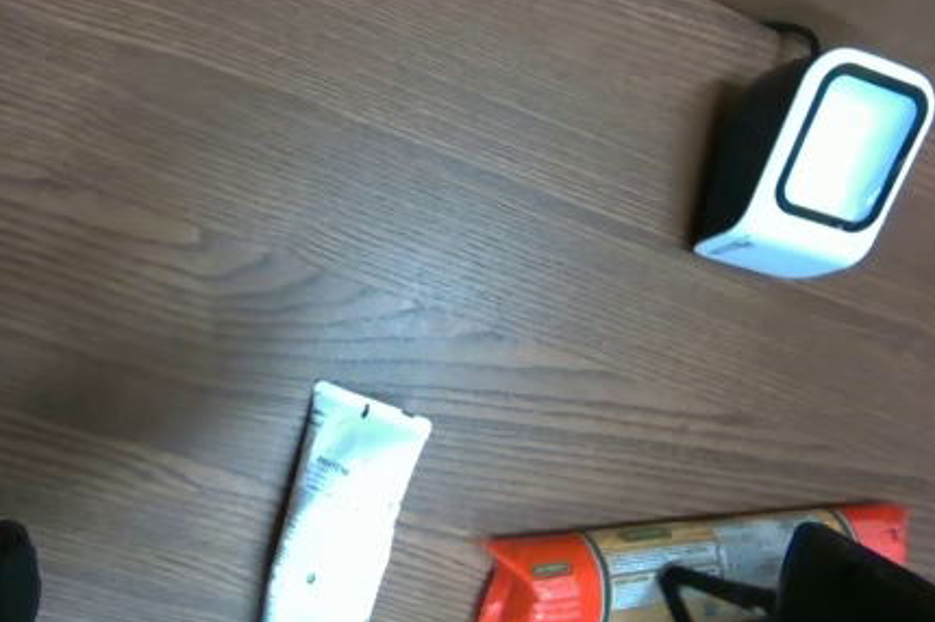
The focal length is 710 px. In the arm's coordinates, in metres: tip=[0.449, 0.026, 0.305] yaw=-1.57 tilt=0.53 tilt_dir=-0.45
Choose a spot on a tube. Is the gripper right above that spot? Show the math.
Tube: at (362, 444)
Going straight down, the gripper lands at: (257, 382)
Error right in the picture ≈ 0.057 m
Error up in the picture ≈ -0.033 m
Picture right, in the arm's axes = (cos(yaw), sin(yaw)) = (cos(-1.57), sin(-1.57)) = (0.001, -1.000)
Picture up, in the arm's axes = (-sin(yaw), cos(yaw)) = (1.000, 0.001)
Move = error right · picture right + error up · picture up = 0.057 · (0.001, -1.000) + (-0.033) · (1.000, 0.001) = (-0.033, -0.057) m
New position = tip + move = (0.449, 0.026) + (-0.033, -0.057) = (0.416, -0.031) m
Distance to move = √((-0.033)² + (-0.057)²) = 0.066 m
Lined up (within 0.02 m)? 0.066 ≥ 0.02, so no
